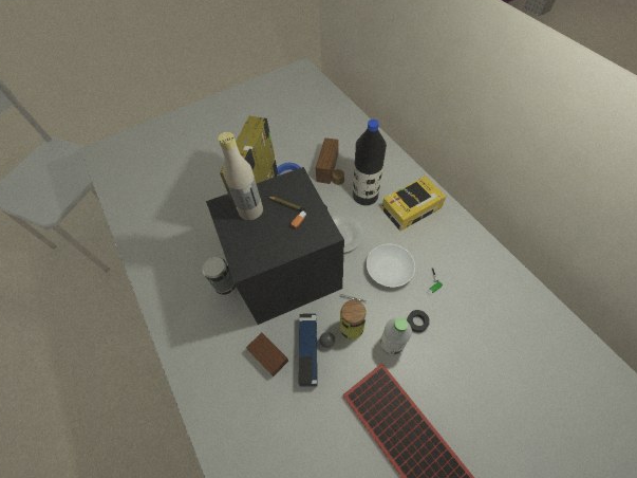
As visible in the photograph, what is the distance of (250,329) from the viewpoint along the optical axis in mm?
1016

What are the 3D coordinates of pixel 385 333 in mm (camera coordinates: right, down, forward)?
(163, 231, 885)

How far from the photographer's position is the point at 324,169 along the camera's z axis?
1.22 meters

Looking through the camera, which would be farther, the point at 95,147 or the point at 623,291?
the point at 95,147

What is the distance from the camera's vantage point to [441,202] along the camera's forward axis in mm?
1163

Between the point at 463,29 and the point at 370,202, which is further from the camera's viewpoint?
the point at 370,202

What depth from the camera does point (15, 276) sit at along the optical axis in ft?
6.46

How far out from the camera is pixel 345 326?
90.7cm

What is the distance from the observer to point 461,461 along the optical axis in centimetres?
82.0

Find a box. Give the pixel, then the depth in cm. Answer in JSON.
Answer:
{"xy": [307, 350], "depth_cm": 94.0}

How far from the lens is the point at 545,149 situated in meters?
0.94

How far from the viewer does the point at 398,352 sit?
943 mm

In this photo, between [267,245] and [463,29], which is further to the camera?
[463,29]

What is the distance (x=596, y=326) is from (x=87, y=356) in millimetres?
2046

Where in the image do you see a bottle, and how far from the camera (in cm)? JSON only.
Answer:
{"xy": [240, 179], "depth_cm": 75.1}

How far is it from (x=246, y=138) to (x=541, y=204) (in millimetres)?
842

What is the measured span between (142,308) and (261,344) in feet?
1.26

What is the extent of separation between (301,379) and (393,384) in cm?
23.1

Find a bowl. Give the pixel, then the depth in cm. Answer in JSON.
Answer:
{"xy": [390, 264], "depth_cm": 109.8}

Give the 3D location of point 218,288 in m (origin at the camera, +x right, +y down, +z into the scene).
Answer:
(-0.283, 0.139, 1.029)
